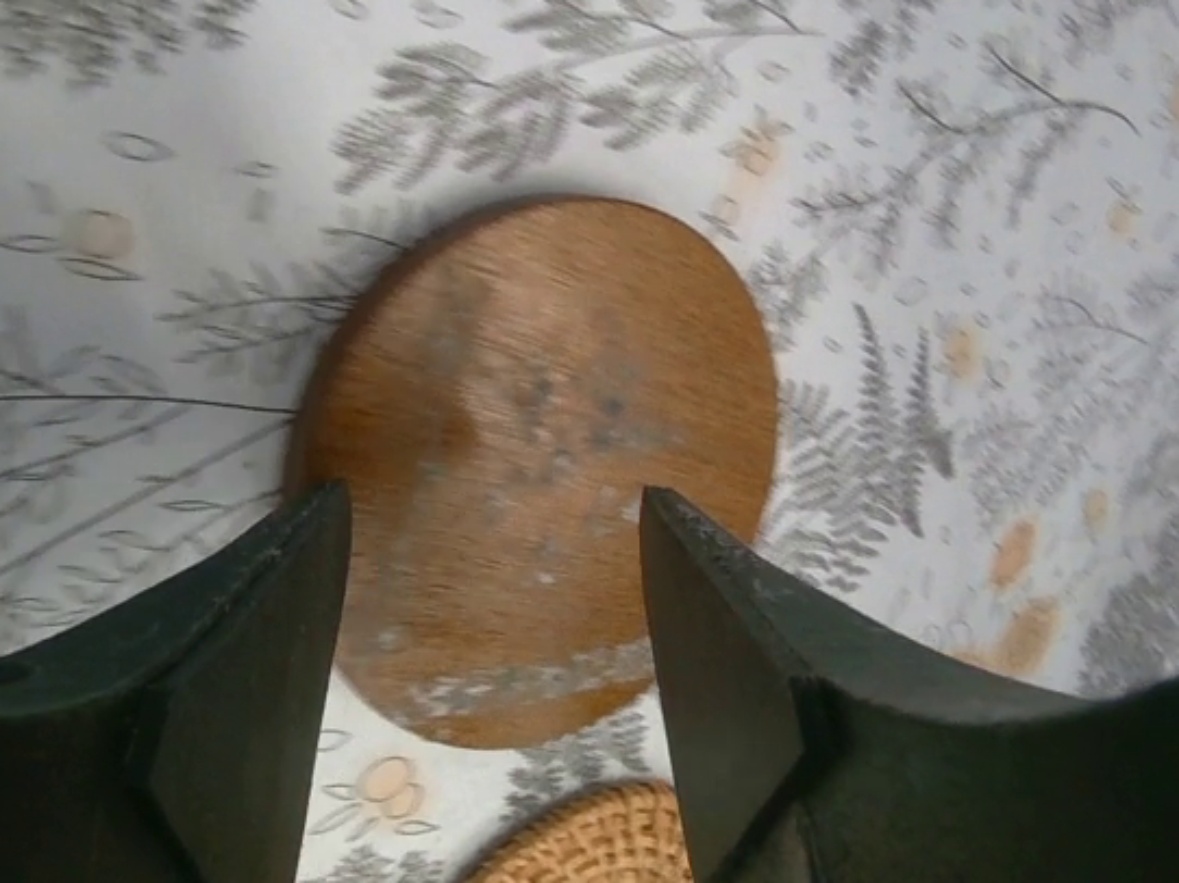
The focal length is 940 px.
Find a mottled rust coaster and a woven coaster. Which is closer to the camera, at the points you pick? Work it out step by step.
Mottled rust coaster: pixel (549, 368), depth: about 16.7 cm
Woven coaster: pixel (599, 851), depth: about 21.6 cm
Compare the depths: 16.7 < 21.6
Closer to the camera: mottled rust coaster
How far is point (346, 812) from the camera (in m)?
0.183
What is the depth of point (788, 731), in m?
0.068
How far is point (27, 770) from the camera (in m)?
0.048
